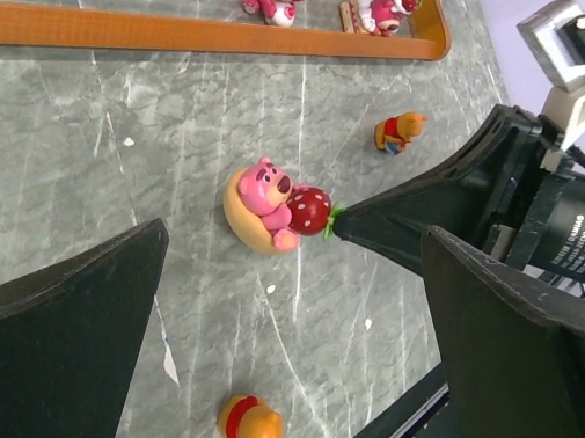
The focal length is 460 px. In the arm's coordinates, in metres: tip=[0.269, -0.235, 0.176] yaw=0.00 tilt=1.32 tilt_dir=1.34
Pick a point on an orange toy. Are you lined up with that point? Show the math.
Orange toy: pixel (249, 424)
Going straight down, the gripper lands at: (115, 278)
Offset right in the image ≈ 0.077 m
Offset up in the image ≈ -0.078 m
Image right, in the arm's axes = (cos(yaw), sin(yaw)) = (cos(0.00), sin(0.00)) = (1.000, 0.000)
Image up, in the arm's axes = (-sin(yaw), cos(yaw)) = (0.000, 1.000)
Move = offset right · image right + offset up · image up = 0.077 · (1.000, 0.000) + (-0.078) · (0.000, 1.000) = (0.077, -0.078) m
Target = tip + move = (0.269, -0.235) + (0.077, -0.078) = (0.346, -0.313) m
Length of the move = √(0.077² + (-0.078)²) = 0.110 m
Lined up (within 0.02 m)? 0.110 ≥ 0.02, so no
